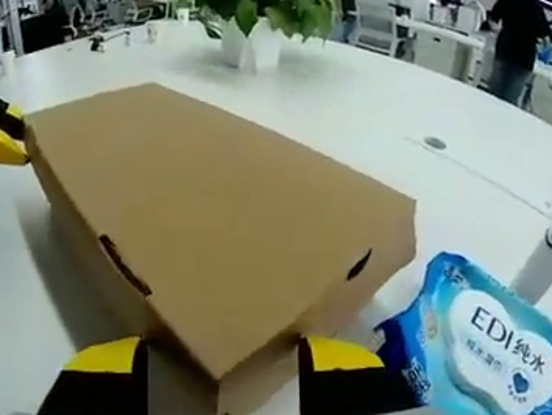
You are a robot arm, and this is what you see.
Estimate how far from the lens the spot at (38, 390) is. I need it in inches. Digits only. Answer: 5.8
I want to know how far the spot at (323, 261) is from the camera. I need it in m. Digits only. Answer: 0.128
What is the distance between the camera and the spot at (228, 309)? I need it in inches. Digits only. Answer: 4.1
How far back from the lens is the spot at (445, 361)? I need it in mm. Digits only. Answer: 160
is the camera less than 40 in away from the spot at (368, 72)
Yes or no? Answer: Yes.
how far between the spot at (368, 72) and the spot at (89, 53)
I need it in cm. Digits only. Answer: 92.9
